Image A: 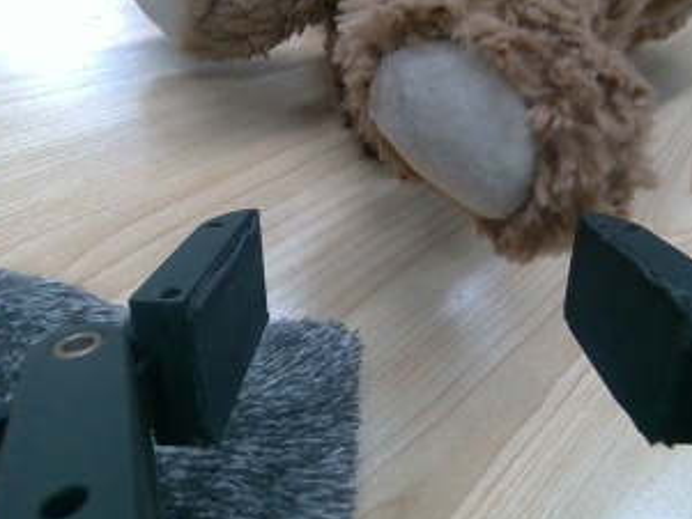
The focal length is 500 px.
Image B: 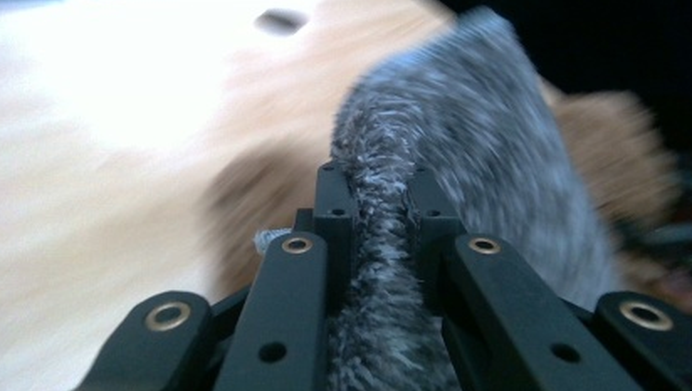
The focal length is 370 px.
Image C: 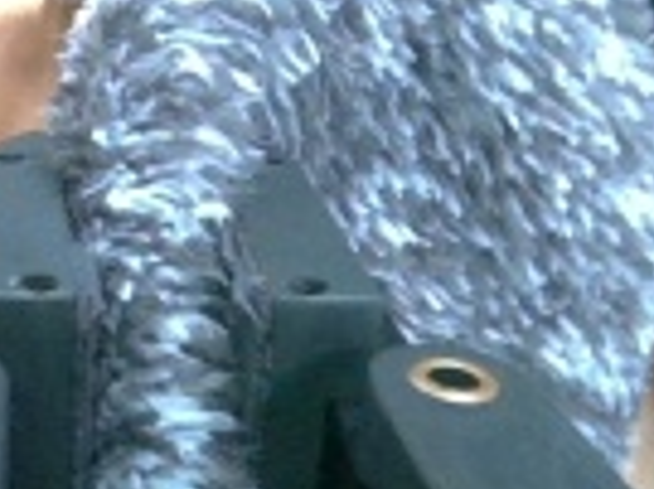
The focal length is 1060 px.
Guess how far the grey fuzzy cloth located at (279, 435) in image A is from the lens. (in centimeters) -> Approx. 12.1 centimetres
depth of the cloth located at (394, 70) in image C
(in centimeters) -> Approx. 12.1 centimetres
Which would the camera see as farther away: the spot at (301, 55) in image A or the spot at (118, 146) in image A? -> The spot at (301, 55) in image A
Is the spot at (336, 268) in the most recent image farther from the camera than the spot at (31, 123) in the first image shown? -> No
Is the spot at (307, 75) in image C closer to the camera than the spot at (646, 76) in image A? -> Yes
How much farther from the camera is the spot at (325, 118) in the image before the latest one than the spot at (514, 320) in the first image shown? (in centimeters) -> 15.4 centimetres
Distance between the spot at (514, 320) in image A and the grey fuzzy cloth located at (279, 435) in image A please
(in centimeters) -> Approx. 10.0 centimetres
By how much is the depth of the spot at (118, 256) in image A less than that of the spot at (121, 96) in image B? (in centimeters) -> 11.9 centimetres
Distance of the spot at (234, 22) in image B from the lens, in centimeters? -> Approx. 39.8 centimetres
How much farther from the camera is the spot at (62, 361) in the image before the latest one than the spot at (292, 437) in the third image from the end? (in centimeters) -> 5.9 centimetres
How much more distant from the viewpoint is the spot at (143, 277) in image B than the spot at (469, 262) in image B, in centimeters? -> Approx. 14.2 centimetres
